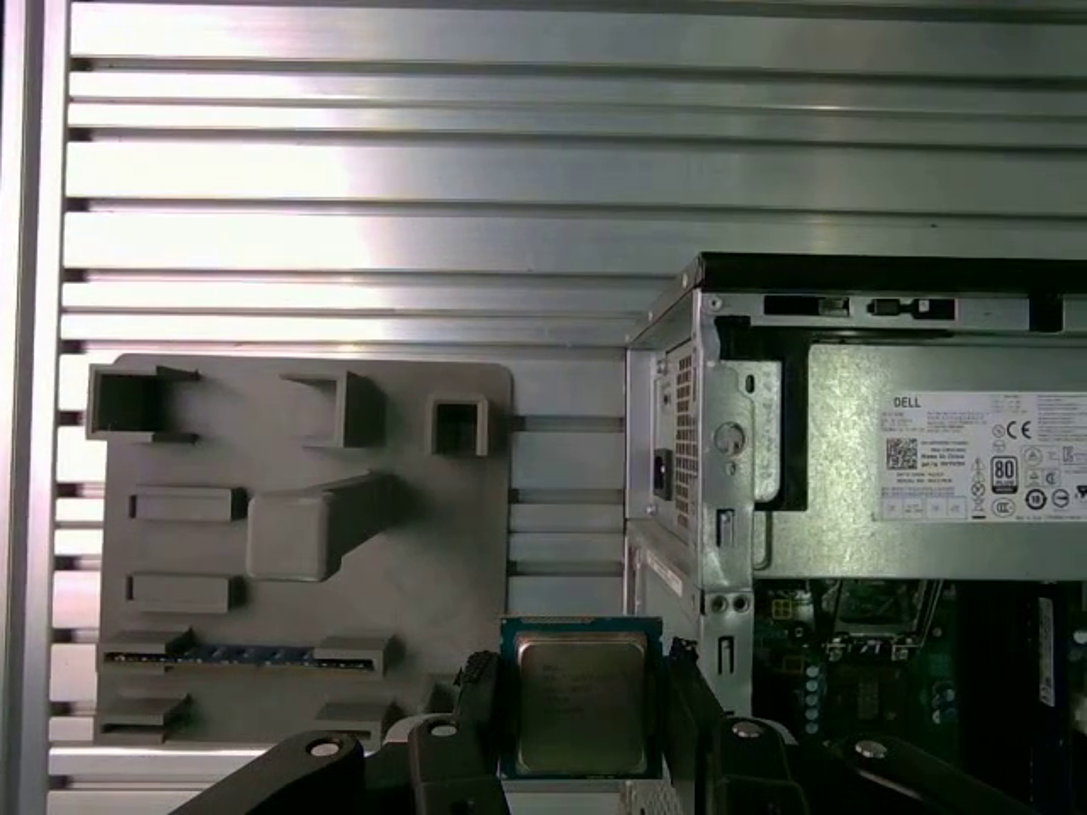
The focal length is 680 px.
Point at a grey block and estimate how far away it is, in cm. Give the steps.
Position in the image: (303, 530)
Opposite edges: (312, 487), (329, 576)
Size in the image = √((329 − 312)² + (576 − 487)²) = 91 px
Real size ≈ 3.1 cm
Distance = focal length × real size ÷ size in the image = 680 × 3.1 ÷ 91 = 23.2 cm
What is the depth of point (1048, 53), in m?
0.383
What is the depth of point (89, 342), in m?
0.375
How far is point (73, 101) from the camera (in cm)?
37.8
